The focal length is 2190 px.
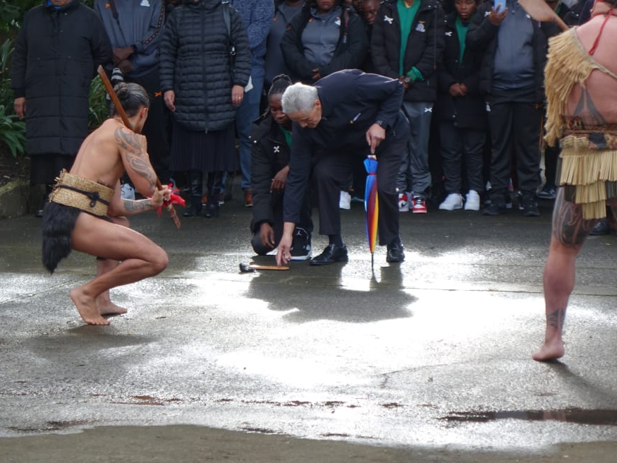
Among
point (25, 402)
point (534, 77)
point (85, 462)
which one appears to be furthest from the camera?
point (534, 77)

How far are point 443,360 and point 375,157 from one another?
221 inches

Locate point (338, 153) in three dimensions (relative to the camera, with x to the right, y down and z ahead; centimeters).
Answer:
(23, -61, 1703)

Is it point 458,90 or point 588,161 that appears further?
point 458,90

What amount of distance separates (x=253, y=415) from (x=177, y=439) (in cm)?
79

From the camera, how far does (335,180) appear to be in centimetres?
1689

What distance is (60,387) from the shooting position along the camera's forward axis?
35.0 feet

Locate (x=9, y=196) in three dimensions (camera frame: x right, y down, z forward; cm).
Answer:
(-307, -36, 2250)

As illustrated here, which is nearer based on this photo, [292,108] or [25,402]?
[25,402]

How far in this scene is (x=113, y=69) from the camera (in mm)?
22127

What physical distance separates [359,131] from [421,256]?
135 centimetres

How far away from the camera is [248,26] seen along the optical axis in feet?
74.3

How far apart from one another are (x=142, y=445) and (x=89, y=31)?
1295 centimetres

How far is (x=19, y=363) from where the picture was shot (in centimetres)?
1154

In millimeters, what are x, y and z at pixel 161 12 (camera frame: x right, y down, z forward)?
(-1522, -2273, 22720)

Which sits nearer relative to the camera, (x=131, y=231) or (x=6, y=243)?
(x=131, y=231)

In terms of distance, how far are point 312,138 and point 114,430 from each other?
24.5 ft

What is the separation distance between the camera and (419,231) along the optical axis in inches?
778

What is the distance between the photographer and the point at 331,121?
16281 millimetres

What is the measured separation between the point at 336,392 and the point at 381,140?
6.59 m

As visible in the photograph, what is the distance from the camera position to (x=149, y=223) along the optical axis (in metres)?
21.0

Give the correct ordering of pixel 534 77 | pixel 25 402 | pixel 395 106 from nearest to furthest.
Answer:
pixel 25 402 → pixel 395 106 → pixel 534 77

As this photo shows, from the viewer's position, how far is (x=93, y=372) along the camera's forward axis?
11165 millimetres
